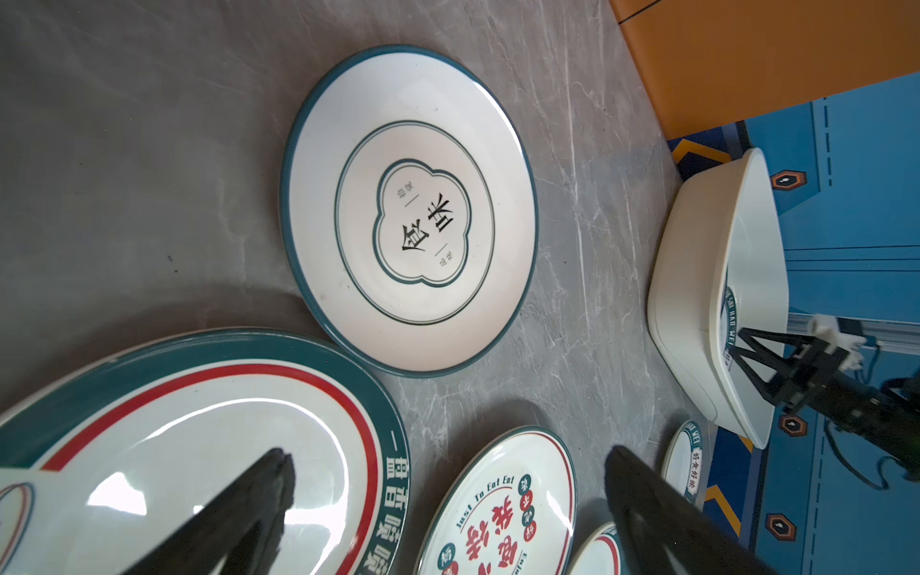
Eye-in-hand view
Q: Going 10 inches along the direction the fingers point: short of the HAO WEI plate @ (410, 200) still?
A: no
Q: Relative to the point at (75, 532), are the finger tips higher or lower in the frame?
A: higher
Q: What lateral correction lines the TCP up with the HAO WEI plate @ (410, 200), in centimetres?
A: 2.4 left
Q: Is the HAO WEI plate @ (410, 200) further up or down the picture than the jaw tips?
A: up
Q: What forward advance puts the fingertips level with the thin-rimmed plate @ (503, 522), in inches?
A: 4.3
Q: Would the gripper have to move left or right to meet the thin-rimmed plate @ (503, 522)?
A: right
